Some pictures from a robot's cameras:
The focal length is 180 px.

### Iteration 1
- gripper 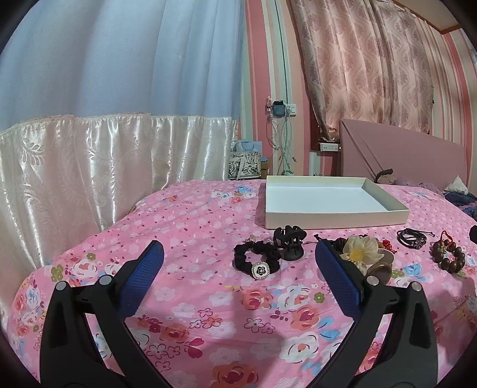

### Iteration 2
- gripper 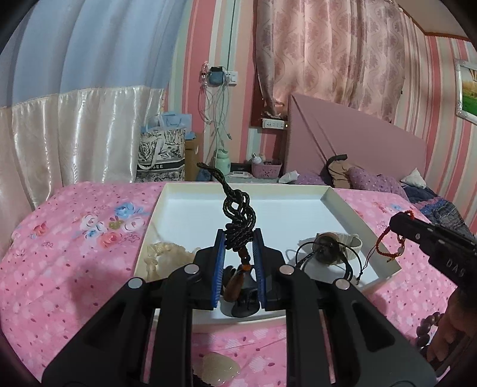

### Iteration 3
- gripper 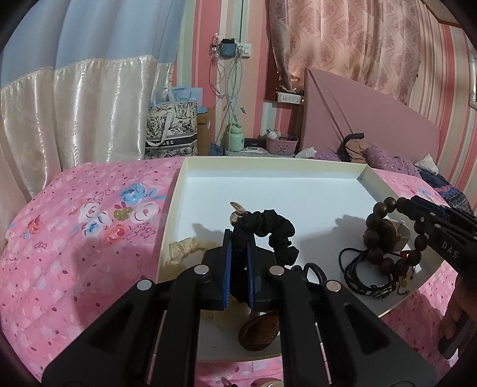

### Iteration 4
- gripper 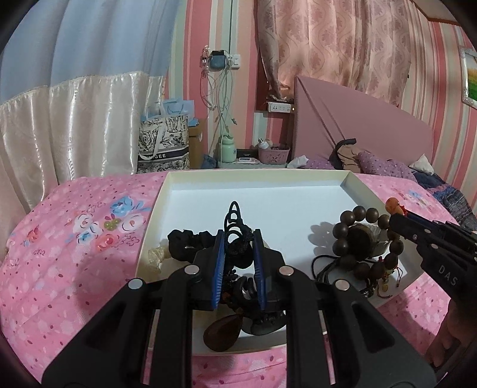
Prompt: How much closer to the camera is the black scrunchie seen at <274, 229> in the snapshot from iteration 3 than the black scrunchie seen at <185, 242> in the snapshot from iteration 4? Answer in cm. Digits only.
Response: 2.0

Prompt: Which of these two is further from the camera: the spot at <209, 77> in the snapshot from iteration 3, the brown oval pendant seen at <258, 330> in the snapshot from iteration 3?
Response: spot at <209, 77> in the snapshot from iteration 3

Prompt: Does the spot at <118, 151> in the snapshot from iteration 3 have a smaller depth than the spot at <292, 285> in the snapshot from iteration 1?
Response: No

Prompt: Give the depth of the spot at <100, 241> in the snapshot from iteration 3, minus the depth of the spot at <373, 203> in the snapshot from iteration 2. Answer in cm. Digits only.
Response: -21.7

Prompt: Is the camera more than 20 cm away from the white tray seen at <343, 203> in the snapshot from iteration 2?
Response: Yes

